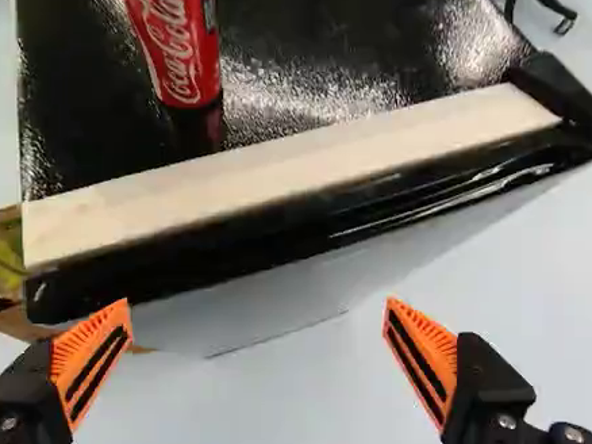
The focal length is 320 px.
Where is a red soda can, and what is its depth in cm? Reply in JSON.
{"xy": [172, 19], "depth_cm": 20.2}
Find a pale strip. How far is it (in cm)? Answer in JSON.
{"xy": [295, 175], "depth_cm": 24.5}
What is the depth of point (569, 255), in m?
1.085
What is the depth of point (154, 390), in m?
0.912
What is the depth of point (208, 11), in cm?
21.3
